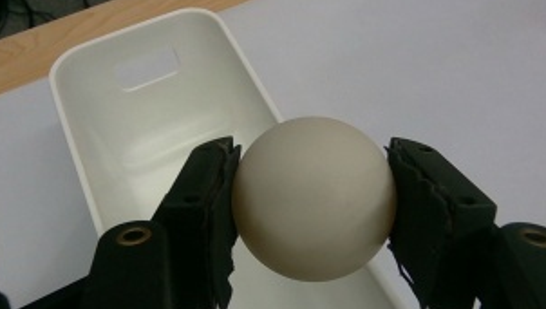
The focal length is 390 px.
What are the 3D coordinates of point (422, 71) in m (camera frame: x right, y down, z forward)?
(0.123, -0.069, 0.323)

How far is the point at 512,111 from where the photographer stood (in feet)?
0.985

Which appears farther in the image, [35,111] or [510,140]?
[35,111]

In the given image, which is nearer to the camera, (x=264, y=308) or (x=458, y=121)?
(x=264, y=308)

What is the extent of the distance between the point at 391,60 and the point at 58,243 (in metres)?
0.288

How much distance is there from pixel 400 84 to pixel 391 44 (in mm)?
44

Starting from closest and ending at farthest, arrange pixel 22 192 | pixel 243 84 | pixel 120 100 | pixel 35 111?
pixel 243 84 < pixel 120 100 < pixel 22 192 < pixel 35 111

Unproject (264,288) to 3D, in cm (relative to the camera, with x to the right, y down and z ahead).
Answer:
(-0.5, 8.2, 24.0)

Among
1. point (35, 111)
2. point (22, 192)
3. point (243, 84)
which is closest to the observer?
point (243, 84)

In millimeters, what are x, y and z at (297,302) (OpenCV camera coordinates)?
(15, 89, 235)

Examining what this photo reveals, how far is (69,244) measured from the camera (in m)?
0.261

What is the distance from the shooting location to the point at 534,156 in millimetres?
280

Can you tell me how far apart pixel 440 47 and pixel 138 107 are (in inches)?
9.91

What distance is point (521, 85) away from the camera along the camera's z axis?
0.312m

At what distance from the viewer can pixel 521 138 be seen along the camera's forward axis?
28.8cm

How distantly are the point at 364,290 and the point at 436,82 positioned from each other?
21.3 centimetres

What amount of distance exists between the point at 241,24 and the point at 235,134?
4.82 inches

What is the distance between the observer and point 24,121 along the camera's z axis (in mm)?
313

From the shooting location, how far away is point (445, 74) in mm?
320

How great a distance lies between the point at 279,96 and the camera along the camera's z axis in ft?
1.035

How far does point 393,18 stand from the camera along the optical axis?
0.355 m

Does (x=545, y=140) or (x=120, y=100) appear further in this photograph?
(x=545, y=140)

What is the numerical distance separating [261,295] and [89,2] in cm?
141.9
